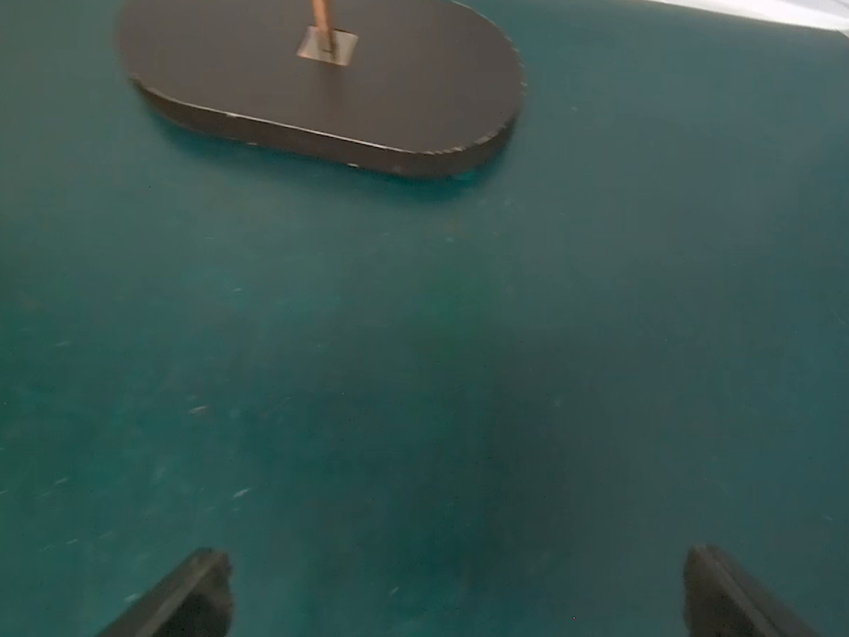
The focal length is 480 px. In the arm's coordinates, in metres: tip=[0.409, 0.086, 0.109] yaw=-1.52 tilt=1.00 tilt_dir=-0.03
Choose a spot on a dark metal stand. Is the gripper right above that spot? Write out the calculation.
Dark metal stand: at (326, 61)
Where the gripper would land: (414, 598)
Error right in the picture ≈ -0.060 m
Error up in the picture ≈ 0.239 m
Picture right, in the arm's axes = (cos(yaw), sin(yaw)) = (cos(-1.52), sin(-1.52)) = (0.051, -0.999)
Picture up, in the arm's axes = (-sin(yaw), cos(yaw)) = (0.999, 0.051)
Move = error right × picture right + error up × picture up = -0.060 × (0.051, -0.999) + 0.239 × (0.999, 0.051) = (0.236, 0.072) m
Goal = tip + move = (0.409, 0.086) + (0.236, 0.072) = (0.645, 0.158) m
Length of the move = √(0.236² + 0.072²) = 0.247 m
Lined up (within 0.02 m)? 0.247 ≥ 0.02, so no
